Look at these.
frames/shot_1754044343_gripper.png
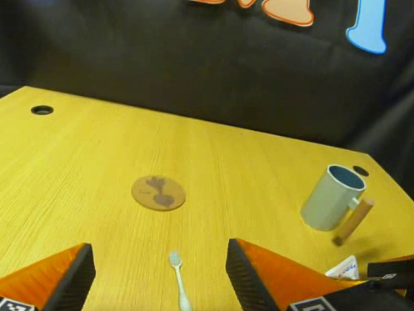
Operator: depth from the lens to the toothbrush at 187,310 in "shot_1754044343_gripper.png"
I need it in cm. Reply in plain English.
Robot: 22.7 cm.
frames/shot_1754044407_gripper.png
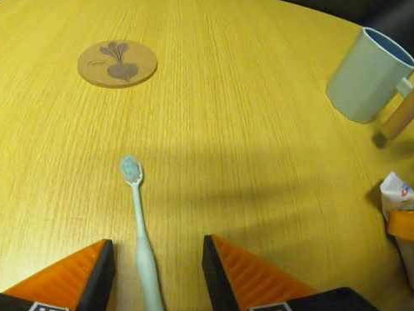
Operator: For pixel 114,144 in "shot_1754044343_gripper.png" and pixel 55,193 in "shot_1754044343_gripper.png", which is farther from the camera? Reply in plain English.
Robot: That's pixel 114,144 in "shot_1754044343_gripper.png".
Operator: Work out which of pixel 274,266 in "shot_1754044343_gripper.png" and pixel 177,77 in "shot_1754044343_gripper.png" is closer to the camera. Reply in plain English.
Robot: I'd say pixel 274,266 in "shot_1754044343_gripper.png".
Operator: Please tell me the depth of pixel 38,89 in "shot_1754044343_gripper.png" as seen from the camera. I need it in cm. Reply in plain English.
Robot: 61.3 cm, roughly.
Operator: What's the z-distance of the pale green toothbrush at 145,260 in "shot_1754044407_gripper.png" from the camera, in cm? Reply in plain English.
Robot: About 14.4 cm from the camera.
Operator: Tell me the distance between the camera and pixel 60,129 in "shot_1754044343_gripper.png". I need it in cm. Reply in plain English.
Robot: The camera is 47.2 cm from pixel 60,129 in "shot_1754044343_gripper.png".
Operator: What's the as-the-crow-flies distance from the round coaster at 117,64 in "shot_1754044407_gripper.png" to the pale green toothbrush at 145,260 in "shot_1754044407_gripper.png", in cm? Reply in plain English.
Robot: About 20.9 cm apart.
